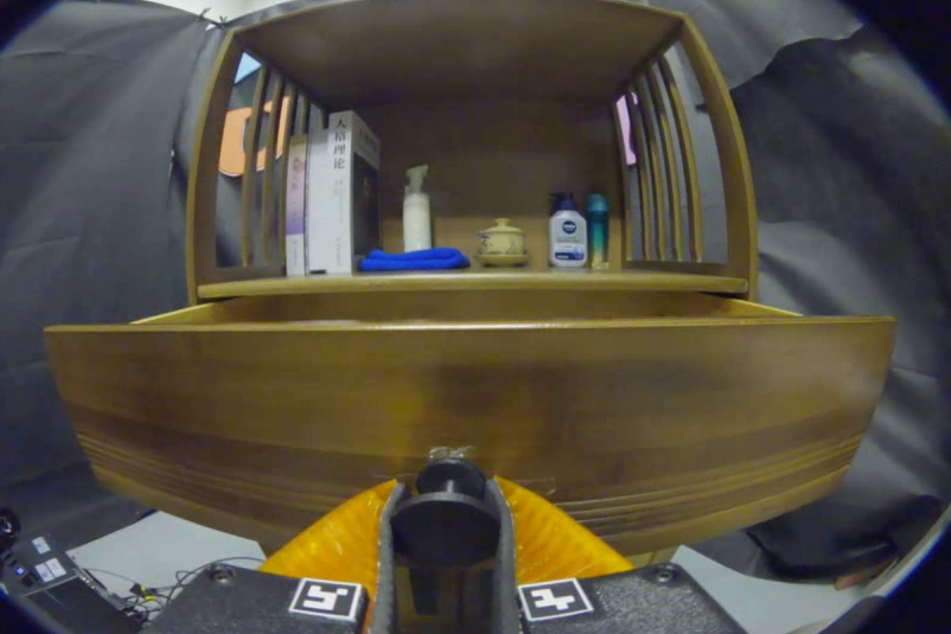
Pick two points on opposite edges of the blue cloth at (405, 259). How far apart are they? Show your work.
Physical size ~ 14.2 cm
Endpoints: (360, 261), (466, 257)
Apparent size = sqrt((466 - 360)**2 + (261 - 257)**2) = 106 px
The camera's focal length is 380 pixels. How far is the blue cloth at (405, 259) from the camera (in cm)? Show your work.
Distance from the camera = focal length * physical size / apparent size = 380 * 14.2 / 106 = 50.9 cm
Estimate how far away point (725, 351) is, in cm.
12.4
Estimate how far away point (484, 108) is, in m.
0.58
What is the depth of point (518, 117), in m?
0.58
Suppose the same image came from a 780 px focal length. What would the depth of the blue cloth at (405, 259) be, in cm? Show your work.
Distance from the camera = focal length * physical size / apparent size = 780 * 14.2 / 106 = 104.5 cm
